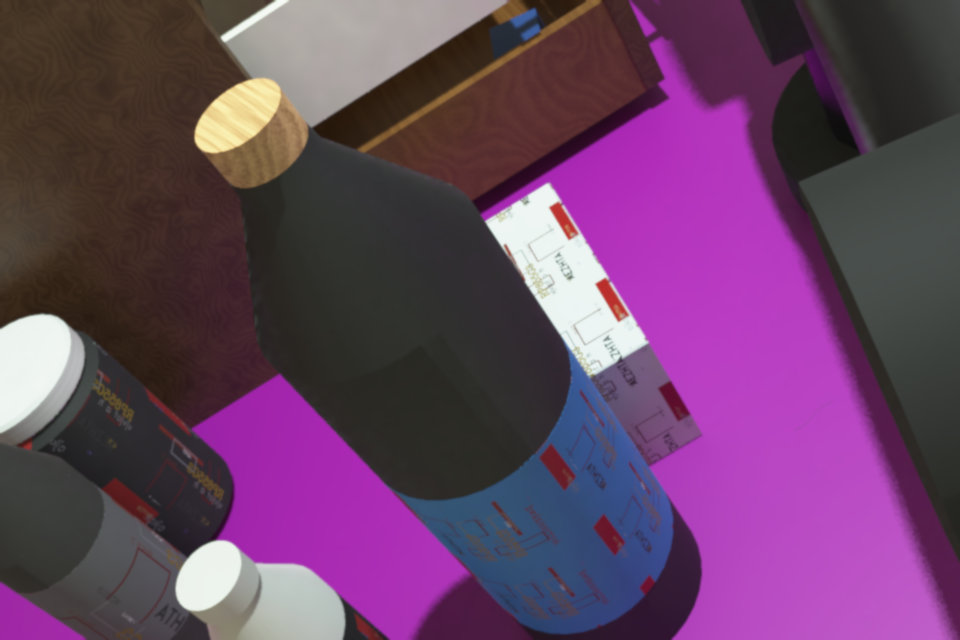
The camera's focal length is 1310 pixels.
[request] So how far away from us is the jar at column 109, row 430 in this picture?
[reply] The range from the camera to the jar at column 109, row 430 is 662 mm.
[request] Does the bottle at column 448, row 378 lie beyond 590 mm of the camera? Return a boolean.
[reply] False
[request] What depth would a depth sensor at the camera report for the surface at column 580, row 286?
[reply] In camera coordinates, the surface at column 580, row 286 has a depth of 616 mm.
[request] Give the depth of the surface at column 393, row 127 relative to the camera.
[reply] The z-distance from the camera to the surface at column 393, row 127 is 744 mm.
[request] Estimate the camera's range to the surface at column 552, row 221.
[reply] From the lens, the surface at column 552, row 221 is about 651 mm away.
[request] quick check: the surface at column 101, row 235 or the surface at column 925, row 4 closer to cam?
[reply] Depth-wise, of the surface at column 101, row 235 and the surface at column 925, row 4, the nearer is the surface at column 925, row 4.
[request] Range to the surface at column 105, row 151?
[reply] Seen from the camera, the surface at column 105, row 151 lies at a depth of 662 mm.
